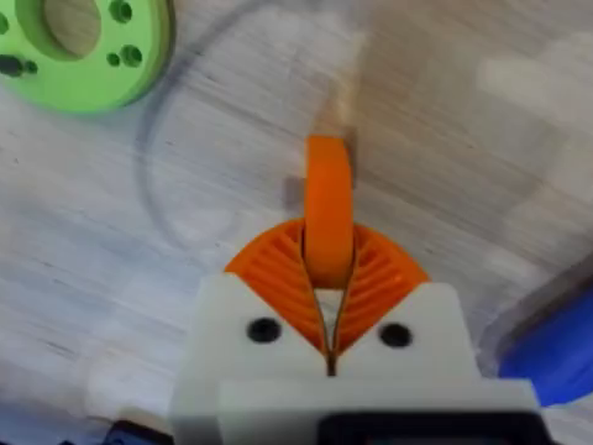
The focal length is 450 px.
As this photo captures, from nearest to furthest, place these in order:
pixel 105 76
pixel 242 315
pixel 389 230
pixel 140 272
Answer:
pixel 242 315 < pixel 105 76 < pixel 389 230 < pixel 140 272

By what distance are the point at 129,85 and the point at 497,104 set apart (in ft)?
0.604

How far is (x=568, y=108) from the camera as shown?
22.8 cm

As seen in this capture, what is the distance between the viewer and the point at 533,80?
0.223 metres

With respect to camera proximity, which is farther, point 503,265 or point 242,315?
point 503,265

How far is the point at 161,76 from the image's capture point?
0.234m

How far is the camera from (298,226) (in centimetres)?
18.5

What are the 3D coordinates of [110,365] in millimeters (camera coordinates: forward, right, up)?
(318, -127, -98)

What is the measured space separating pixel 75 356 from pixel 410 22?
29.6cm

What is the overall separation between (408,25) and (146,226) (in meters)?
0.182

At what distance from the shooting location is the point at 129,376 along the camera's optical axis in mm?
322

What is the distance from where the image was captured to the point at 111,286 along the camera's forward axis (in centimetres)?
29.1

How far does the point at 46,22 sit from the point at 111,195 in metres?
0.093

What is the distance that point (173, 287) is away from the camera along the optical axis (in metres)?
0.288

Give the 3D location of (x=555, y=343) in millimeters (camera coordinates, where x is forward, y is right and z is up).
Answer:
(251, 147, -69)

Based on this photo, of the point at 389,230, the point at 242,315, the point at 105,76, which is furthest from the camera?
the point at 389,230

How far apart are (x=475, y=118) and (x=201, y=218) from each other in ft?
0.530

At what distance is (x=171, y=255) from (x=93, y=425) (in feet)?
0.536

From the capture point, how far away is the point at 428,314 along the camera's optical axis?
14.7 cm

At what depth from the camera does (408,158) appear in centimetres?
24.4

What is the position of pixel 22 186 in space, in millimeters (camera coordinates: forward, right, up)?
(265, -156, 21)

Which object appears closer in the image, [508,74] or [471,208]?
[508,74]
